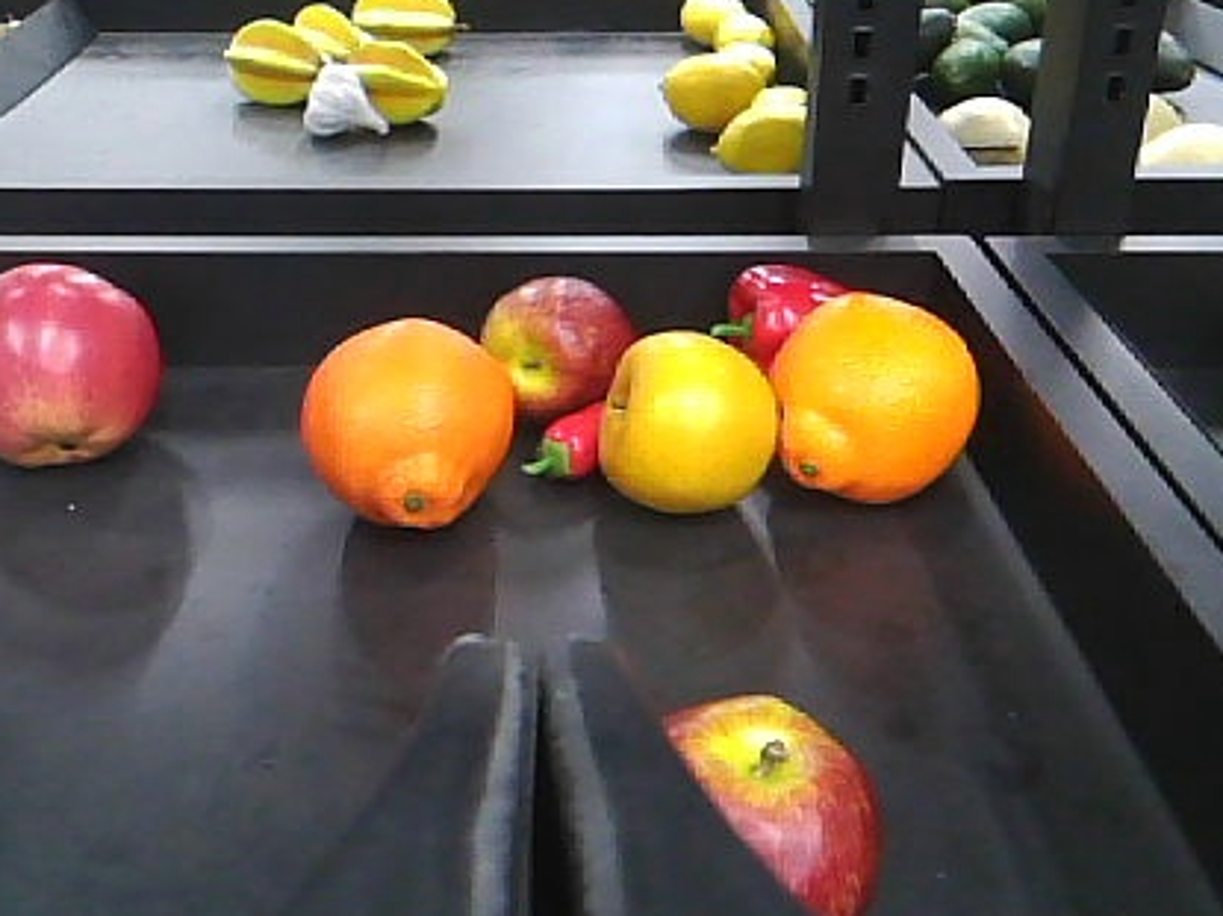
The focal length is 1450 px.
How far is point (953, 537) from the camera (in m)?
0.654
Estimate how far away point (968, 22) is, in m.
1.345
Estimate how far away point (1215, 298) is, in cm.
79.5
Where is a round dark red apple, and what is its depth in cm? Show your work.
Position in the image: (773, 811)
Endpoints: (711, 703), (874, 881)
Span in pixels = √((874 − 711)² + (881 − 703)²) = 241 px
Real span ≈ 6.5 cm
Distance from the camera = focal length × real span ÷ span in pixels = 1450 × 6.5 ÷ 241 = 39.1 cm
